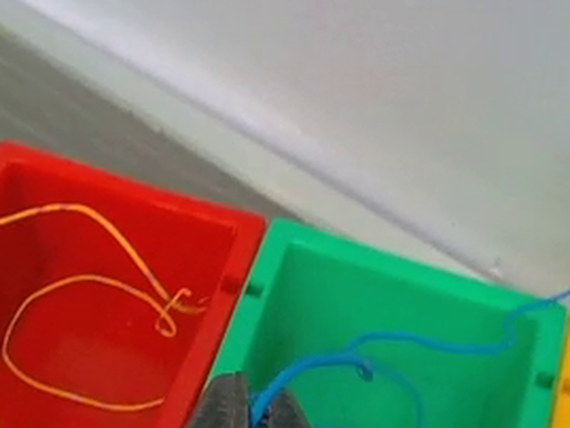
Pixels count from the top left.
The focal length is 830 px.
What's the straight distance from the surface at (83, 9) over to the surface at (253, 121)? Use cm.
Best guess: 12.6 centimetres.
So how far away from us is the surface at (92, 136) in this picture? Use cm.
Depth: 45.6 centimetres.
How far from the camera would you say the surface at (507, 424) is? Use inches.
About 12.0 inches.
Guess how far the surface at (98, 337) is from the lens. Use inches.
14.9 inches or so.
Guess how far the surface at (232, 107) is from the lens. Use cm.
Depth: 47.1 centimetres.
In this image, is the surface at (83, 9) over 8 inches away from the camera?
yes
